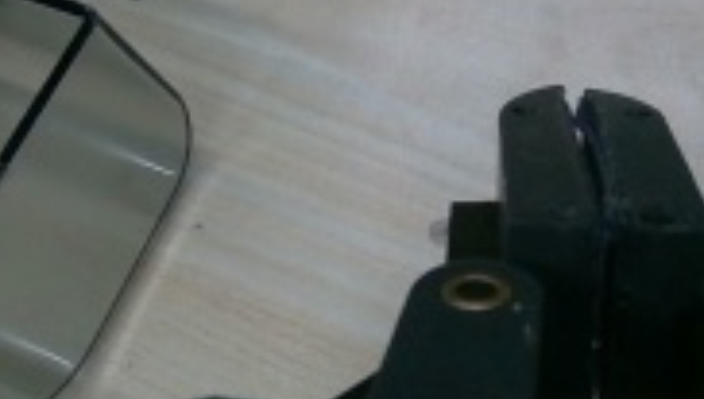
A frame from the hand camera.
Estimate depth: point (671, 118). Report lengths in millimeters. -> Around 145 millimetres
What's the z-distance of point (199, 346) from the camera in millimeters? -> Around 157 millimetres
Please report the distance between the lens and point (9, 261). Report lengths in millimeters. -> Around 132 millimetres
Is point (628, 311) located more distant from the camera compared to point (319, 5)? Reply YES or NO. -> NO
